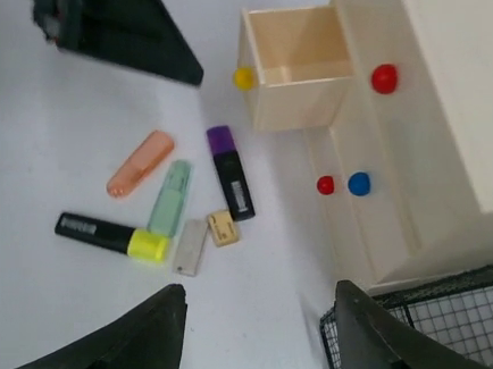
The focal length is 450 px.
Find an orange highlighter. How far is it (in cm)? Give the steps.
Pixel: (158, 145)
Edges: (111, 196), (167, 135)
Size in pixels = √((167 - 111)² + (196 - 135)²) = 83 px
Physical size ≈ 8.5 cm
Distance = focal length · physical size / size in pixels = 450 · 8.5 / 83 = 46.1 cm
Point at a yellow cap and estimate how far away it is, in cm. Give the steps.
Pixel: (145, 245)
Edges: (130, 241), (167, 250)
Size in pixels = √((167 - 130)² + (250 - 241)²) = 38 px
Physical size ≈ 3.5 cm
Distance = focal length · physical size / size in pixels = 450 · 3.5 / 38 = 41.4 cm
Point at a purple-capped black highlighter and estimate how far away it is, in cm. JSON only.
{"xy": [226, 160], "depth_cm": 46.0}
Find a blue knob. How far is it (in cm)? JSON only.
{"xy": [360, 186], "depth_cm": 34.7}
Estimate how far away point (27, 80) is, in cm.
47.7
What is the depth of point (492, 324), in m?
0.45
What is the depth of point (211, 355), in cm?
40.7
